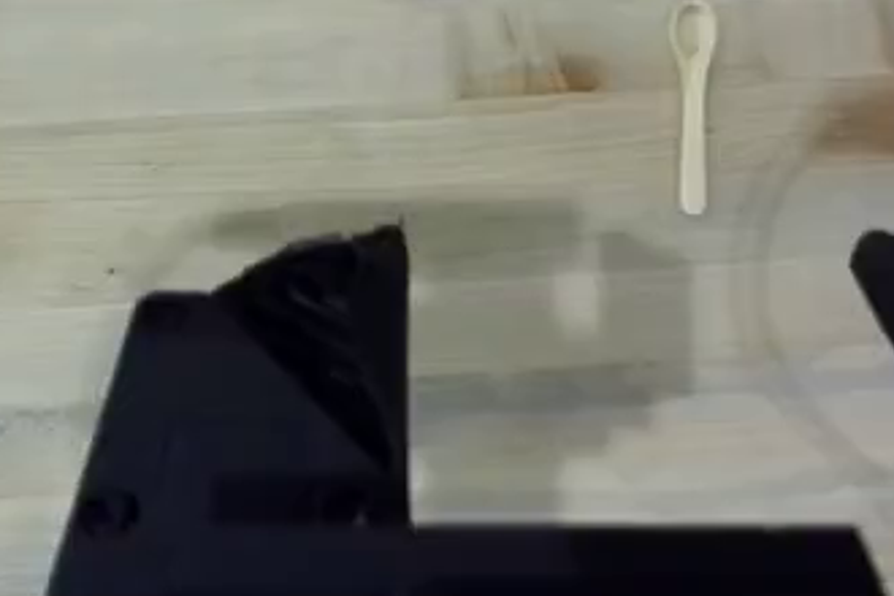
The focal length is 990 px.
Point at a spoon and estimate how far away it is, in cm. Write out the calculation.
Location: (697, 20)
Edge pixels: (693, 1), (693, 212)
Apparent span = 212 - 1 = 211 px
True span ≈ 10.9 cm
Distance = focal length * true span / apparent span = 990 * 10.9 / 211 = 51.1 cm
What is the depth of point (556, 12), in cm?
50.6
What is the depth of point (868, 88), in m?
0.509
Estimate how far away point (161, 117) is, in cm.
49.4
